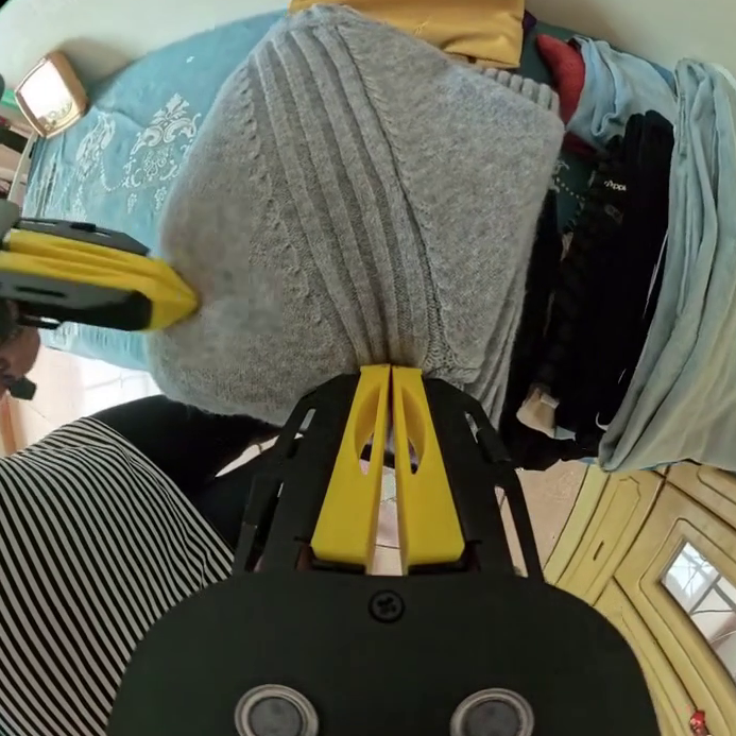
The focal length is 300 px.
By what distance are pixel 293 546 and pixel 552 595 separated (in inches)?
2.25

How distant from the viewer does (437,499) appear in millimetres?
69

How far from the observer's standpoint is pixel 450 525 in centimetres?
6.3

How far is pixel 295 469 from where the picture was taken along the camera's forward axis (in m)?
0.077

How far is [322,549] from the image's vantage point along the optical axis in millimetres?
59

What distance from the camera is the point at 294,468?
7.8 centimetres

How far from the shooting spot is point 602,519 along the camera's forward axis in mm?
719

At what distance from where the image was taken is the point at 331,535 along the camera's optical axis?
62 millimetres

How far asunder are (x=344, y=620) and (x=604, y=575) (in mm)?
1091

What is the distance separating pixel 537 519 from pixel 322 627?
1.322 m

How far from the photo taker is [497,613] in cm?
4.0

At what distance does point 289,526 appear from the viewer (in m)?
0.064

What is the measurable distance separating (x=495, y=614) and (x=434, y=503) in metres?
0.031

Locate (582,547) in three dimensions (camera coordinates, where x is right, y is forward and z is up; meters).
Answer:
(0.768, 0.774, -0.649)

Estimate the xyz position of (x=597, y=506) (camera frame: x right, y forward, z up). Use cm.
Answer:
(79.8, 77.5, -48.2)

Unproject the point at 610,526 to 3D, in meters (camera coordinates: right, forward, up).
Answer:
(0.768, 0.665, -0.505)
